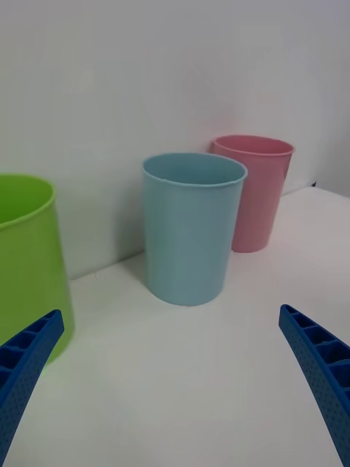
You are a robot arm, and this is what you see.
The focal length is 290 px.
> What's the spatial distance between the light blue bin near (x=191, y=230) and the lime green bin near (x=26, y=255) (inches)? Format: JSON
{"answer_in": 8.6}
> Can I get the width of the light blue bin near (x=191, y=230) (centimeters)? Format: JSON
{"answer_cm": 14.4}
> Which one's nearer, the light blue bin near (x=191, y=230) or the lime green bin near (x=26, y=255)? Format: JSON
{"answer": "lime green bin"}
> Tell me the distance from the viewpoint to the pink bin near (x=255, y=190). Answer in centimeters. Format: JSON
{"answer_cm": 56.3}
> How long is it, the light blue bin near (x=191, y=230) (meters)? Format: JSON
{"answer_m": 0.269}
